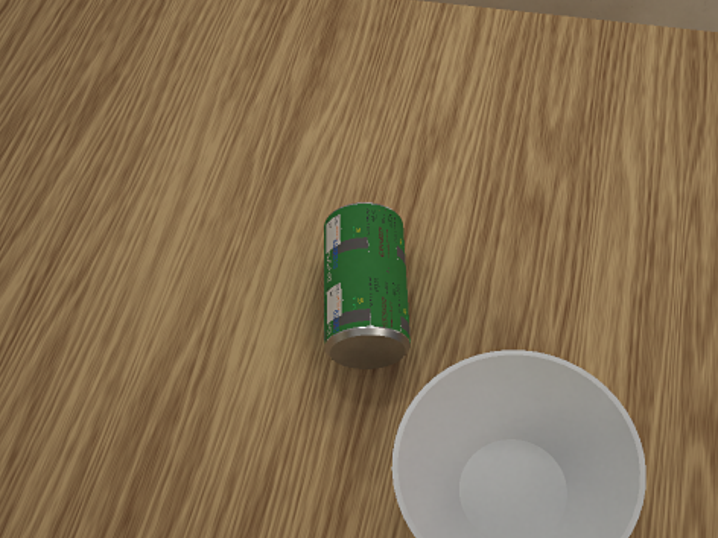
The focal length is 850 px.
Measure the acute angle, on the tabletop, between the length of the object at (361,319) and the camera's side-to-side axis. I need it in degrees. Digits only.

89

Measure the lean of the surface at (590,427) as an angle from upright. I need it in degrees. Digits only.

34

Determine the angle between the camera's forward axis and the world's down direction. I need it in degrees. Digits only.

33

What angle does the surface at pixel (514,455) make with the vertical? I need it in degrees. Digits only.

90

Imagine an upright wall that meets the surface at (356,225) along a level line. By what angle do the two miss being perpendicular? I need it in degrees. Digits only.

5

